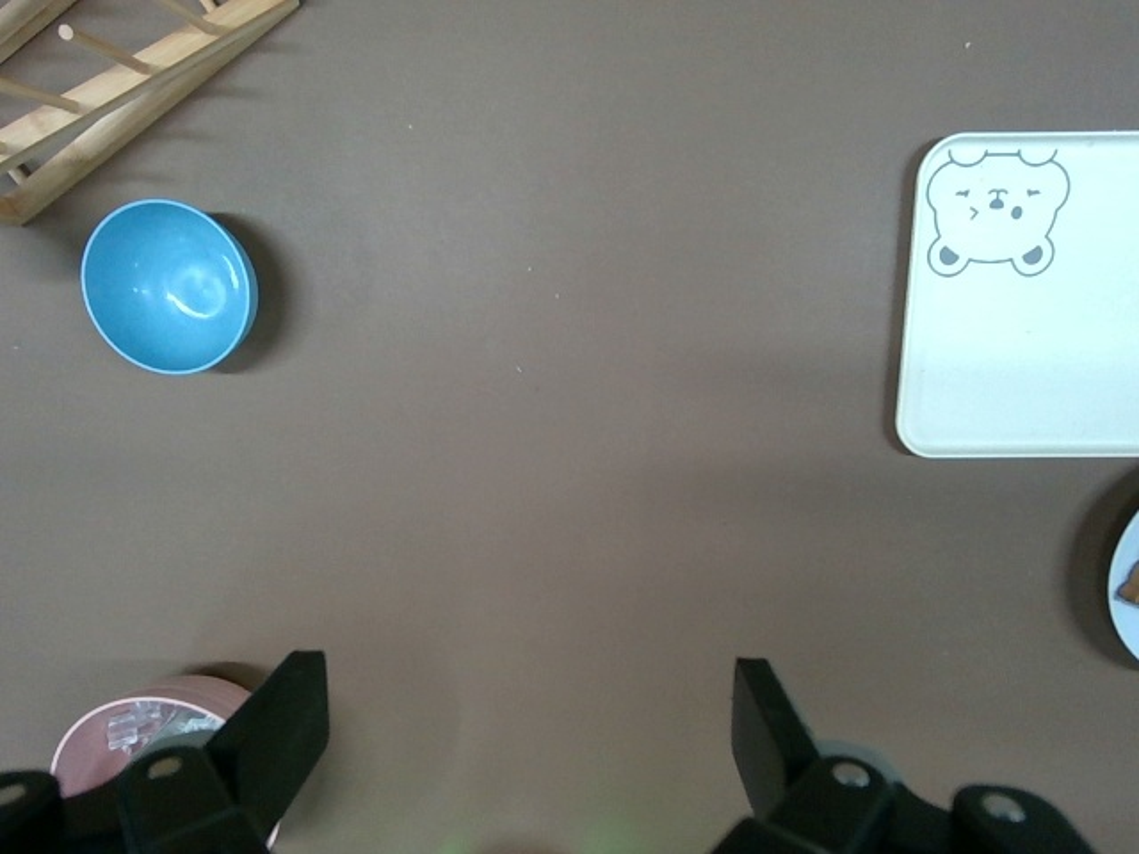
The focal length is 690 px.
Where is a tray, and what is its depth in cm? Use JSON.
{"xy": [1022, 298], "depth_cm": 57.7}
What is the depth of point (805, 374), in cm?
59.6
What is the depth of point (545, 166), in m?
0.565
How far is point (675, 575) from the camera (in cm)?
63.5
